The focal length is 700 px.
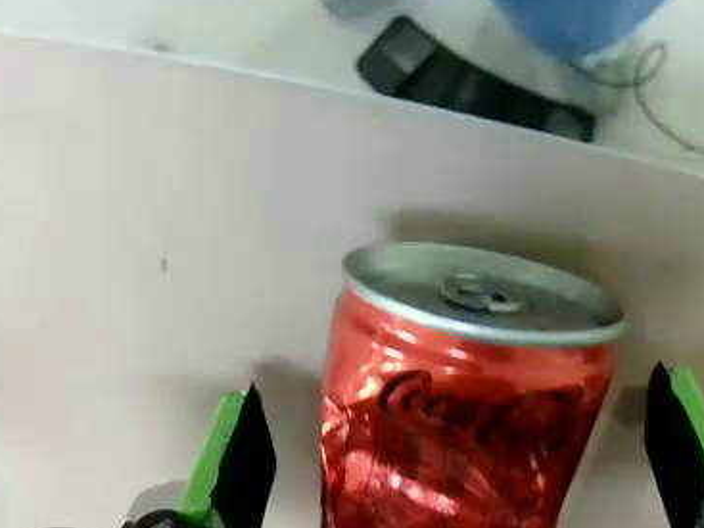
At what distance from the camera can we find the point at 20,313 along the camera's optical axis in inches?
6.53

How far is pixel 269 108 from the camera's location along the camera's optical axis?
142 mm

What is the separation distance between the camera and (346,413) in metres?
0.115

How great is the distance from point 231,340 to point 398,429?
0.182 ft

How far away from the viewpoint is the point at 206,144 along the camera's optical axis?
0.146 m

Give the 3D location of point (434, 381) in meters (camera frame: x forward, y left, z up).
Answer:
(0.107, -0.013, -0.018)

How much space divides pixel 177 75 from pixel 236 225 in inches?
1.37

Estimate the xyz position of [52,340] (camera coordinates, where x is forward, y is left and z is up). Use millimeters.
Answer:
(165, 76, -20)

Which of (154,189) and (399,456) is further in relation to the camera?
(154,189)

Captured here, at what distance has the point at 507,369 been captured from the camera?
0.105m

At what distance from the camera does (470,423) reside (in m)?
0.108

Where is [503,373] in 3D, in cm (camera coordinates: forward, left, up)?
(10.5, -2.3, -1.7)

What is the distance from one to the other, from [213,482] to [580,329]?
0.067 meters

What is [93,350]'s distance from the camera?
0.163 m

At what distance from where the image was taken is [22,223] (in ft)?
0.528

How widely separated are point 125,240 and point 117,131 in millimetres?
25

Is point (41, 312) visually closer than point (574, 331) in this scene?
No

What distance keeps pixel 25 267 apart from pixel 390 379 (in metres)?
0.104

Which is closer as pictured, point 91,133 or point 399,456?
point 399,456

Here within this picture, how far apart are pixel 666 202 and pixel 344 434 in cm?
7.7

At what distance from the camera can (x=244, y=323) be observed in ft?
0.500
